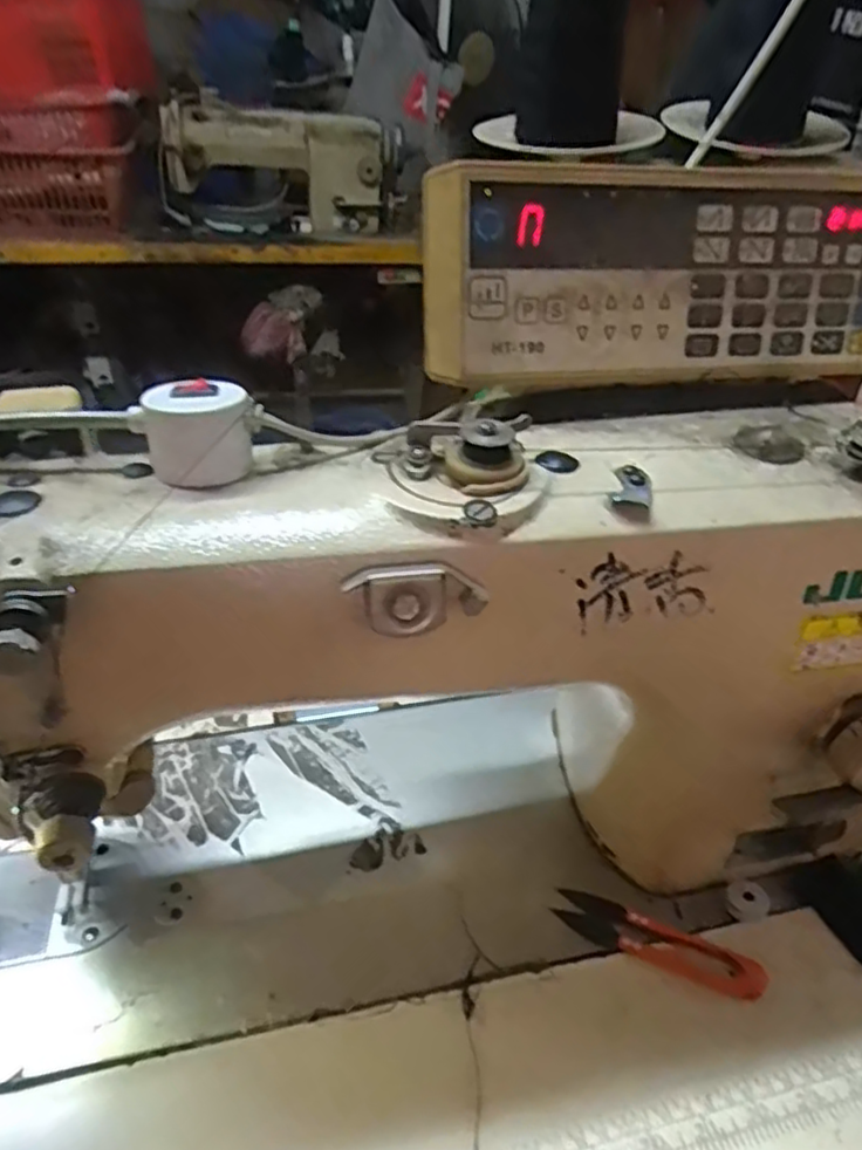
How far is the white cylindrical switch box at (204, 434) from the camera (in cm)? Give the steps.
Edges: (139, 406), (254, 406)
True span ≈ 4.0 cm
Span in pixels = 254 - 139 = 115 px
Focal length ≈ 770 px
Depth = focal length * true span / span in pixels = 770 * 4.0 / 115 = 26.8 cm
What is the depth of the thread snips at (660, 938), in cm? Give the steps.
Edges: (552, 909), (763, 993)
True span ≈ 11.4 cm
Span in pixels = sqrt((763 - 552)^2 + (993 - 909)^2) = 227 px
Depth = focal length * true span / span in pixels = 770 * 11.4 / 227 = 38.7 cm
